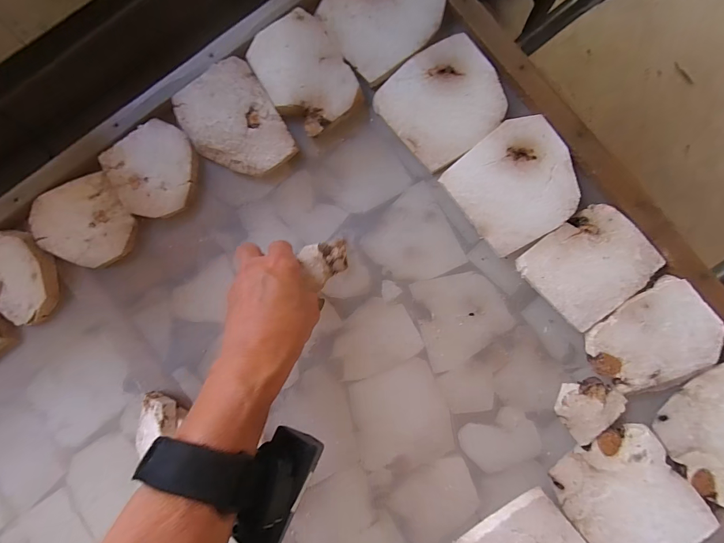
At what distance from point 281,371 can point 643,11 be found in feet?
4.24

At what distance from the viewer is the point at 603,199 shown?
1.065 feet

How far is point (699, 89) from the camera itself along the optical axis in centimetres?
87.5

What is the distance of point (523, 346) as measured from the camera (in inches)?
14.61

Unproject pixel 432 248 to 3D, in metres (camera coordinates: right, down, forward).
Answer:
(0.081, -0.026, 0.382)

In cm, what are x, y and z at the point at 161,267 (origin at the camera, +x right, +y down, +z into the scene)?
(-22.2, -0.5, 36.7)

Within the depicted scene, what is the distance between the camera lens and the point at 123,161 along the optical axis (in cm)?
33.2

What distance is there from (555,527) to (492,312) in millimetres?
203

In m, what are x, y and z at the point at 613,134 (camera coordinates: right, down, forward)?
(0.689, -0.377, 0.908)

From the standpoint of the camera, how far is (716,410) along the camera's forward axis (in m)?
0.30

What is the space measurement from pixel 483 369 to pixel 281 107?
358 mm

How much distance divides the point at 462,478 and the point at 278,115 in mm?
433

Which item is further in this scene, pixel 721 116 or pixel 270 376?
pixel 721 116

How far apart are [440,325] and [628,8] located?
110.1cm

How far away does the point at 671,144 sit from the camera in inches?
34.40

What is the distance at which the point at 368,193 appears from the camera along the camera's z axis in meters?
0.39

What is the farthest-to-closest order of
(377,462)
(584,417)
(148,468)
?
(377,462), (584,417), (148,468)

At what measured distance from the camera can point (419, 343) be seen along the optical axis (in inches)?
15.03

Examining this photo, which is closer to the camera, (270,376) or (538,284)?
(270,376)

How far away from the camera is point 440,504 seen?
0.36m

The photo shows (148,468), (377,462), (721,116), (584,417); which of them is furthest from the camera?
(721,116)

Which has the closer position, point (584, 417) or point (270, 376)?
point (270, 376)

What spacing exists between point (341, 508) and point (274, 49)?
49.6 centimetres
